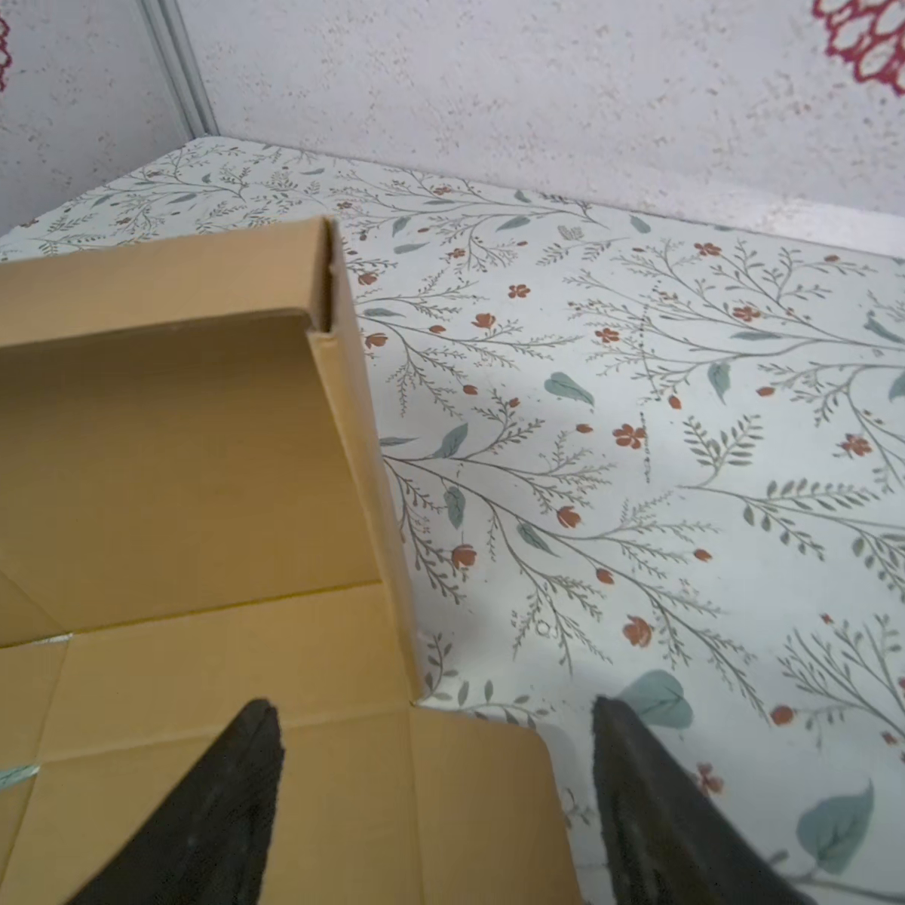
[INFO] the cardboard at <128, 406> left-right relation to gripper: Left
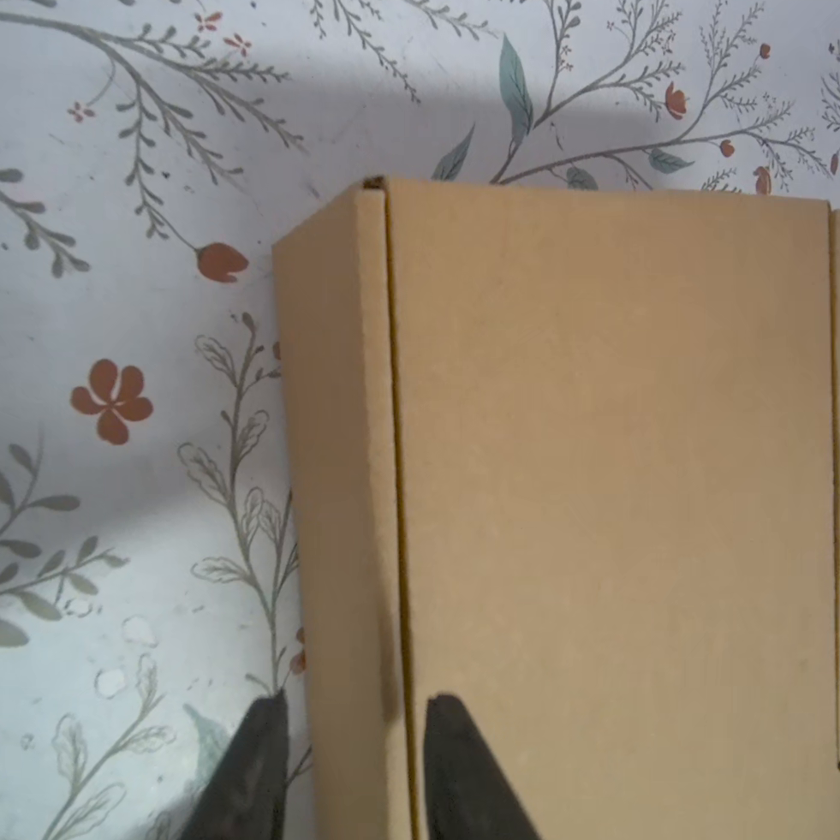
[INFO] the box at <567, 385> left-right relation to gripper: Right
